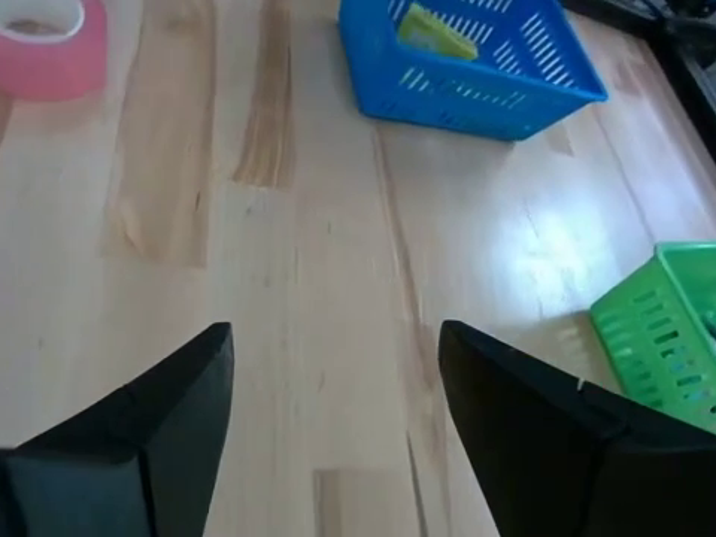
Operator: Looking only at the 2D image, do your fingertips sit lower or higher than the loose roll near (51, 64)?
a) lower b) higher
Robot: a
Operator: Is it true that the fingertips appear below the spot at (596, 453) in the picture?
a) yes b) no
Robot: b
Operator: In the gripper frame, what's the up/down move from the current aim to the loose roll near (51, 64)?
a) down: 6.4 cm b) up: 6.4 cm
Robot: b
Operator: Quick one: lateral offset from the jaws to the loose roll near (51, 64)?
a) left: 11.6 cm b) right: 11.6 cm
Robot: a
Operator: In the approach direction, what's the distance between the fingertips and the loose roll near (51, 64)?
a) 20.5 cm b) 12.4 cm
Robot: b
